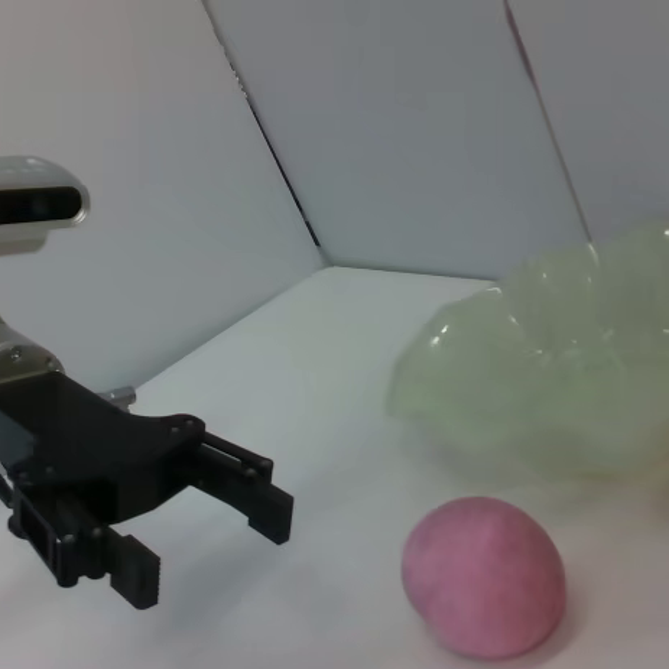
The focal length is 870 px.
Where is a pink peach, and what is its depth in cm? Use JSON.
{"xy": [484, 574], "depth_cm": 35.7}
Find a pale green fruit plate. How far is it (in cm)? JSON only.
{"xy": [561, 374], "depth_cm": 53.9}
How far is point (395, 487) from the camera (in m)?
0.528
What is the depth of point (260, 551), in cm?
53.6
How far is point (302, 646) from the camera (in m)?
0.442
